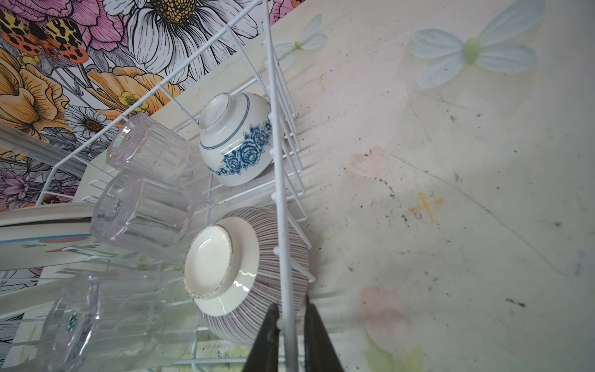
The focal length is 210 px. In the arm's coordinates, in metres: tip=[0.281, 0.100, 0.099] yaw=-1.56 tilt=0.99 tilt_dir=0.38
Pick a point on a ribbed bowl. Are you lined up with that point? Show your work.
Ribbed bowl: at (236, 326)
Going straight down, the gripper lands at: (345, 307)
Error right in the picture ~ -0.058 m
Error up in the picture ~ -0.008 m
Picture right, in the arm's axes = (cos(yaw), sin(yaw)) = (cos(-1.56), sin(-1.56)) = (0.011, -1.000)
Picture up, in the arm's axes = (-sin(yaw), cos(yaw)) = (1.000, 0.011)
Move = error right * picture right + error up * picture up = -0.058 * (0.011, -1.000) + (-0.008) * (1.000, 0.011) = (-0.009, 0.058) m
Target = tip + move = (0.281, 0.100) + (-0.009, 0.058) = (0.272, 0.158) m
Length of the move = sqrt((-0.009)**2 + 0.058**2) = 0.059 m
Lined up (within 0.02 m)? 0.059 >= 0.02, so no
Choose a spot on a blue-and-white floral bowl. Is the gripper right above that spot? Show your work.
Blue-and-white floral bowl: at (236, 136)
Going straight down, the gripper lands at: (345, 307)
Error right in the picture ~ -0.081 m
Error up in the picture ~ 0.153 m
Picture right, in the arm's axes = (cos(yaw), sin(yaw)) = (cos(-1.56), sin(-1.56)) = (0.011, -1.000)
Picture up, in the arm's axes = (-sin(yaw), cos(yaw)) = (1.000, 0.011)
Move = error right * picture right + error up * picture up = -0.081 * (0.011, -1.000) + 0.153 * (1.000, 0.011) = (0.152, 0.083) m
Target = tip + move = (0.281, 0.100) + (0.152, 0.083) = (0.433, 0.183) m
Length of the move = sqrt(0.152**2 + 0.083**2) = 0.173 m
Lined up (within 0.02 m)? 0.173 >= 0.02, so no
